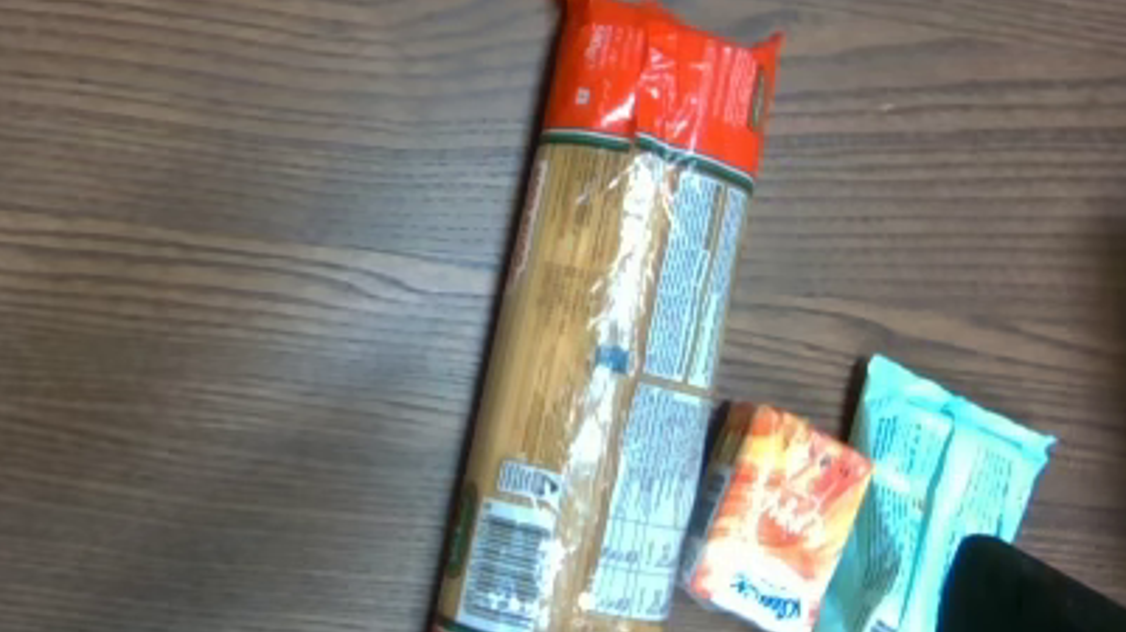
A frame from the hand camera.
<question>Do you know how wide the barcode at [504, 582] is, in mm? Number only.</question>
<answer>24</answer>
